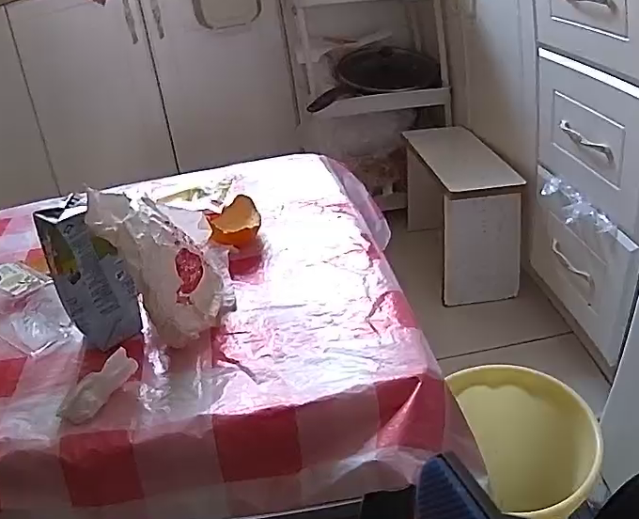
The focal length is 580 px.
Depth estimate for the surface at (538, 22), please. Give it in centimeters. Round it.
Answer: roughly 93 centimeters
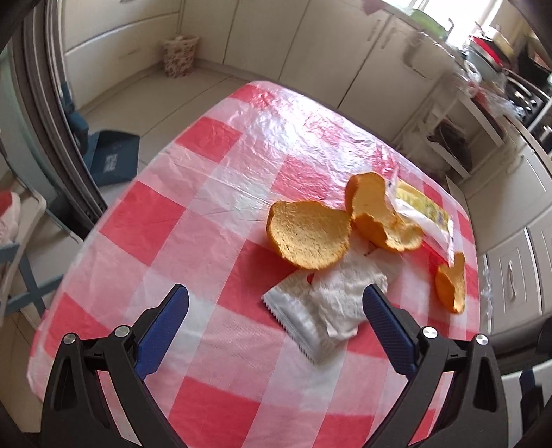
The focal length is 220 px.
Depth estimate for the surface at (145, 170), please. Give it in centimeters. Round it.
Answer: roughly 17 centimeters
